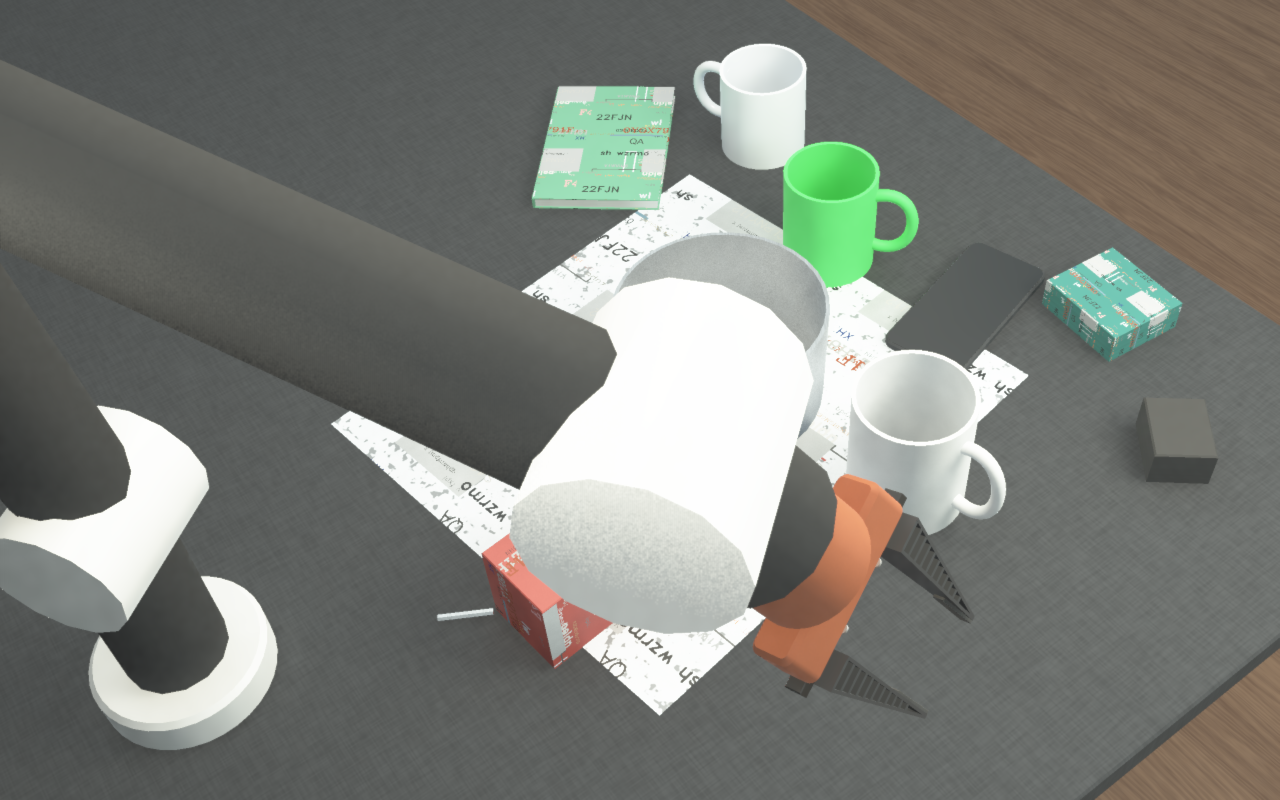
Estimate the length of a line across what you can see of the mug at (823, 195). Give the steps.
Real size ≈ 10.7 cm
Edges: (790, 158), (872, 251)
Size in pixels = √((872 − 790)² + (251 − 158)²) = 124 px
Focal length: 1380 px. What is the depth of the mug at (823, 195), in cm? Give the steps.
Depth = focal length × real size ÷ size in pixels = 1380 × 10.7 ÷ 124 = 119.1 cm
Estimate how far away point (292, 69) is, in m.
1.485
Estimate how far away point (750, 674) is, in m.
0.961
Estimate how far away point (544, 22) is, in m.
1.511
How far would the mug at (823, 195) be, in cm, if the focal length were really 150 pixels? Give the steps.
Depth = focal length × real size ÷ size in pixels = 150 × 10.7 ÷ 124 = 12.9 cm
